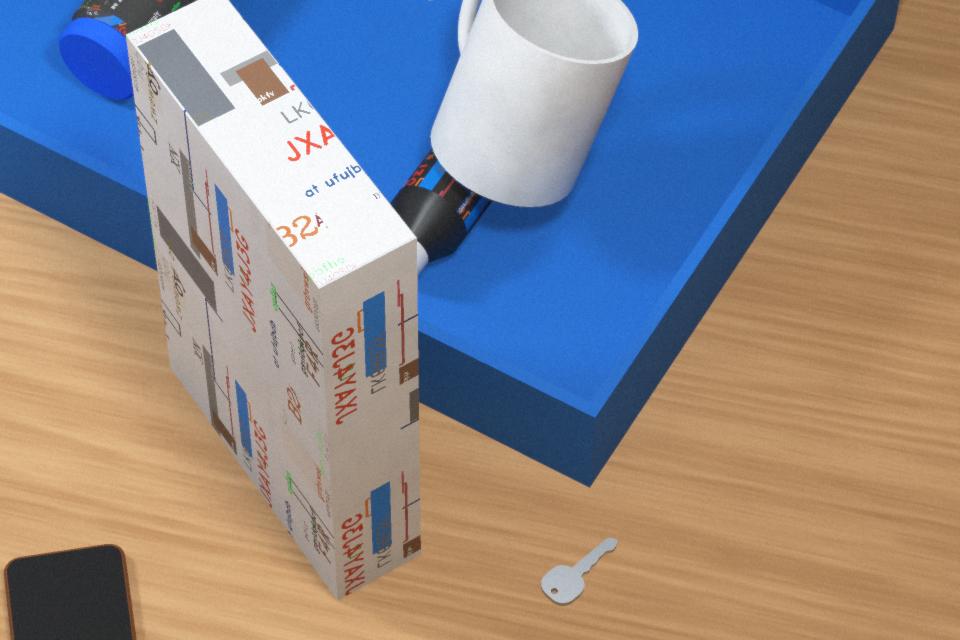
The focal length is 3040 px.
<question>Camera distance of the surface at (253, 219)? Reply in plain English.</question>
<answer>From the viewpoint of this photo, the surface at (253, 219) is 1.50 metres away.</answer>
<question>Depth of the key at (572, 577) from the viewer? Reply in plain English.</question>
<answer>In camera coordinates, the key at (572, 577) has a depth of 1.71 metres.</answer>
<question>Tell me the distance from the viewpoint to the jar at (106, 42). Reply in plain English.</question>
<answer>From where the picture was taken, the jar at (106, 42) is about 1.85 metres away.</answer>
